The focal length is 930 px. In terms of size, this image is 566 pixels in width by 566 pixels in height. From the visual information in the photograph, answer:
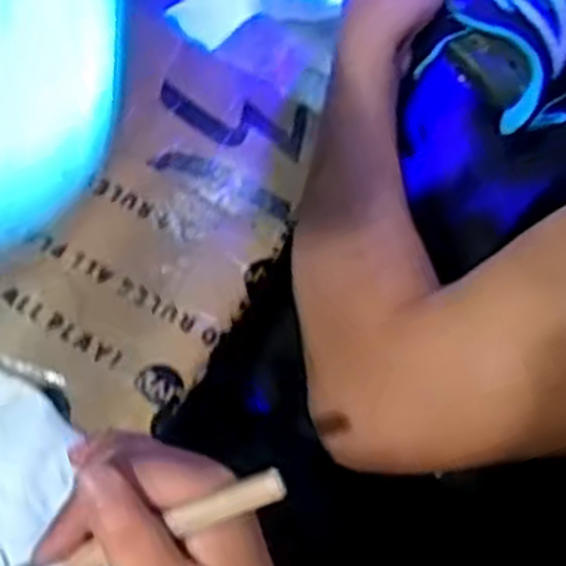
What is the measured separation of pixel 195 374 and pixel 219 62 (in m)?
0.28

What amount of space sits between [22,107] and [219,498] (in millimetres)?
216

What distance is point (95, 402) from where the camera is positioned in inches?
23.74

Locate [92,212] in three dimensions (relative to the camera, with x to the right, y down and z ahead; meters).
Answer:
(-0.139, -0.052, 0.666)

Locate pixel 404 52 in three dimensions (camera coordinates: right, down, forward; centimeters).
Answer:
(7.8, -15.1, 60.8)

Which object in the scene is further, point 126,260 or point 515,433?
point 126,260

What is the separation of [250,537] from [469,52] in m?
0.38

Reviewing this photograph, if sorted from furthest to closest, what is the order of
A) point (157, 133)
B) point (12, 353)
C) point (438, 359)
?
1. point (157, 133)
2. point (12, 353)
3. point (438, 359)

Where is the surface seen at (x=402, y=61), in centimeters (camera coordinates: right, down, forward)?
(7.8, -14.5, 61.0)

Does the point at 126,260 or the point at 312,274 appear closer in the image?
the point at 312,274

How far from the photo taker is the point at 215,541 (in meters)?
0.36

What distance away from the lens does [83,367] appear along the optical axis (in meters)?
0.61

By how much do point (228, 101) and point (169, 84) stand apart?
50 millimetres

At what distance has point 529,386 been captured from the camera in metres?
0.44

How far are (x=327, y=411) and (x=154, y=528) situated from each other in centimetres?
18.9

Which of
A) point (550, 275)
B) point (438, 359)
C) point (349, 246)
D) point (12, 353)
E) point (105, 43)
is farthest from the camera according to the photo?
point (12, 353)

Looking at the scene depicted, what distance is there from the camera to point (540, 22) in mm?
617

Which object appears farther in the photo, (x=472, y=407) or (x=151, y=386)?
(x=151, y=386)

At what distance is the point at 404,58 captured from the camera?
610 mm

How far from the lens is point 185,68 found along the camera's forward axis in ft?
2.45

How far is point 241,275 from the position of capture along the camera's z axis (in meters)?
0.66

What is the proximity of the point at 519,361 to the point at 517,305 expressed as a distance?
0.03 m

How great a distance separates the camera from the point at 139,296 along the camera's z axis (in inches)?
25.22
